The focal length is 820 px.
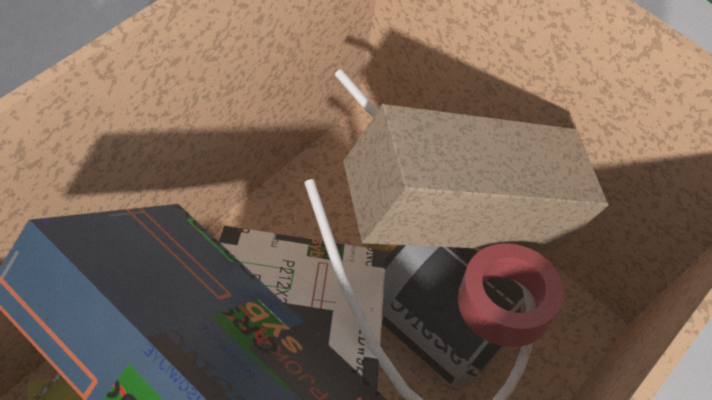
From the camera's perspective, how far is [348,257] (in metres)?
0.452

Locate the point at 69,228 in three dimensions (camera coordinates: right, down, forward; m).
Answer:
(-0.108, 0.011, 0.309)

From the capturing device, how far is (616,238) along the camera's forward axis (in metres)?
0.502

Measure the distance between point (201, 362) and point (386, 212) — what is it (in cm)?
11.9

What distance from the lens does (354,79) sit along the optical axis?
1.898ft

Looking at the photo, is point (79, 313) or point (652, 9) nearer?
point (79, 313)

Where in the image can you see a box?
(470, 181)

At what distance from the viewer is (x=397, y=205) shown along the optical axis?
0.368 meters

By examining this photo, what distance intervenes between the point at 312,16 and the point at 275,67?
0.037 meters

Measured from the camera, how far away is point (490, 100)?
1.653 ft

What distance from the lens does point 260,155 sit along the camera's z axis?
53.8 cm

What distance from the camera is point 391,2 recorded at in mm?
512

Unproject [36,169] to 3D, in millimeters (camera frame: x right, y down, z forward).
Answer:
(-142, -14, 363)

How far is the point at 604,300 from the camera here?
1.805ft

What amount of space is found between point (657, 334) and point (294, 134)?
284 mm

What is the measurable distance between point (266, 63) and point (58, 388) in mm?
213

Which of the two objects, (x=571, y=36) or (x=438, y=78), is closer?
(x=571, y=36)

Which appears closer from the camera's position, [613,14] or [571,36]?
[613,14]
